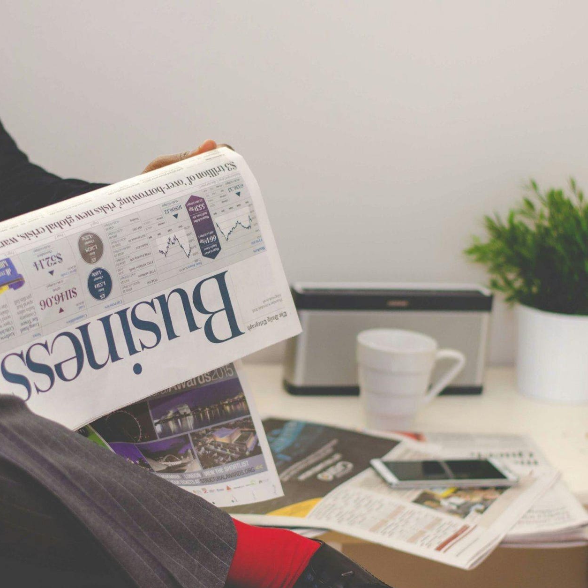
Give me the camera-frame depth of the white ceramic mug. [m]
1.28 m
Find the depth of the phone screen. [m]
1.19 m
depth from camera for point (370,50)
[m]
1.39 m
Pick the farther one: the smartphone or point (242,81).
point (242,81)
